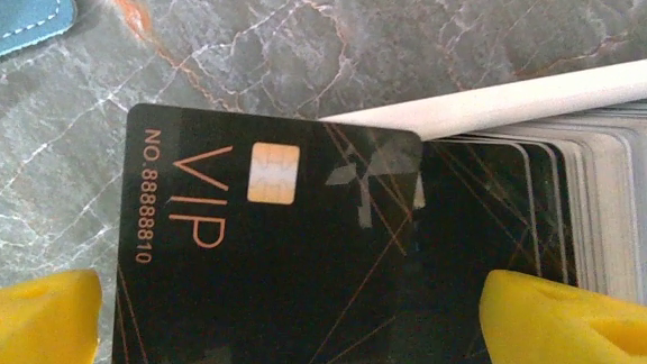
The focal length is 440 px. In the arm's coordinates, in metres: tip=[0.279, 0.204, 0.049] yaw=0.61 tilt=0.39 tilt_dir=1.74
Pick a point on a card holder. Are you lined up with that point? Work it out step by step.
Card holder: pixel (36, 14)
Spot straight below the gripper: (293, 291)
Error right in the picture ≈ -0.057 m
Error up in the picture ≈ 0.060 m
Picture right, in the arm's axes = (cos(yaw), sin(yaw)) = (cos(0.61), sin(0.61)) = (0.820, 0.573)
Picture up, in the arm's axes = (-sin(yaw), cos(yaw)) = (-0.573, 0.820)
Move = error right × picture right + error up × picture up = -0.057 × (0.820, 0.573) + 0.060 × (-0.573, 0.820) = (-0.081, 0.017) m
Goal = tip + move = (0.279, 0.204) + (-0.081, 0.017) = (0.198, 0.221) m
Distance to move = √((-0.081)² + 0.017²) = 0.083 m
Lined up (within 0.02 m)? 0.083 ≥ 0.02, so no
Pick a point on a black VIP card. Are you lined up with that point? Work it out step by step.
Black VIP card: pixel (265, 242)
Spot straight below the gripper: (293, 291)
Error right in the picture ≈ -0.007 m
Error up in the picture ≈ 0.016 m
Picture right, in the arm's axes = (cos(yaw), sin(yaw)) = (cos(0.61), sin(0.61)) = (0.820, 0.573)
Picture up, in the arm's axes = (-sin(yaw), cos(yaw)) = (-0.573, 0.820)
Move = error right × picture right + error up × picture up = -0.007 × (0.820, 0.573) + 0.016 × (-0.573, 0.820) = (-0.015, 0.009) m
Goal = tip + move = (0.279, 0.204) + (-0.015, 0.009) = (0.264, 0.213) m
Distance to move = √((-0.015)² + 0.009²) = 0.017 m
Lined up (within 0.02 m)? 0.017 < 0.02, so yes
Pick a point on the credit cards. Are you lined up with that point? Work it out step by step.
Credit cards: pixel (601, 198)
Spot straight below the gripper: (293, 291)
Error right in the picture ≈ 0.052 m
Error up in the picture ≈ 0.024 m
Picture right, in the arm's axes = (cos(yaw), sin(yaw)) = (cos(0.61), sin(0.61)) = (0.820, 0.573)
Picture up, in the arm's axes = (-sin(yaw), cos(yaw)) = (-0.573, 0.820)
Move = error right × picture right + error up × picture up = 0.052 × (0.820, 0.573) + 0.024 × (-0.573, 0.820) = (0.029, 0.049) m
Goal = tip + move = (0.279, 0.204) + (0.029, 0.049) = (0.308, 0.253) m
Distance to move = √(0.029² + 0.049²) = 0.057 m
Lined up (within 0.02 m)? 0.057 ≥ 0.02, so no
